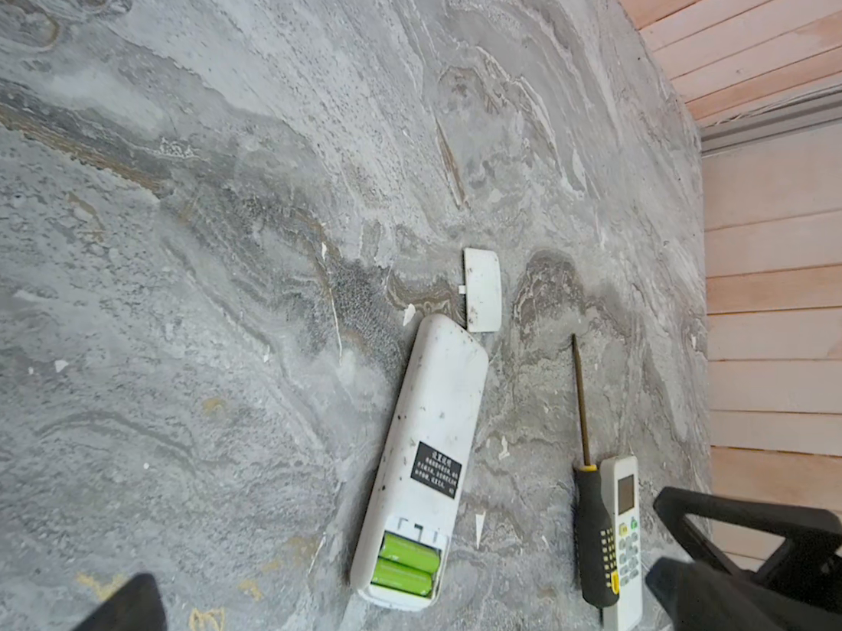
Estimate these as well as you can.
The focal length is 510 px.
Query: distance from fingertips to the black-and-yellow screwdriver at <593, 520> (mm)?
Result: 343 millimetres
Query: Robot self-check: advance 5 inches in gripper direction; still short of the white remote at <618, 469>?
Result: Yes
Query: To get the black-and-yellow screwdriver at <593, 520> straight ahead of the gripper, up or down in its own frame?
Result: Down
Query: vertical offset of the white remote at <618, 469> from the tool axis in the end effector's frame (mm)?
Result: 222 millimetres down
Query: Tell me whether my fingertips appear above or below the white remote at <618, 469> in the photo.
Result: Below
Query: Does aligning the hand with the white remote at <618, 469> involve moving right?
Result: Yes
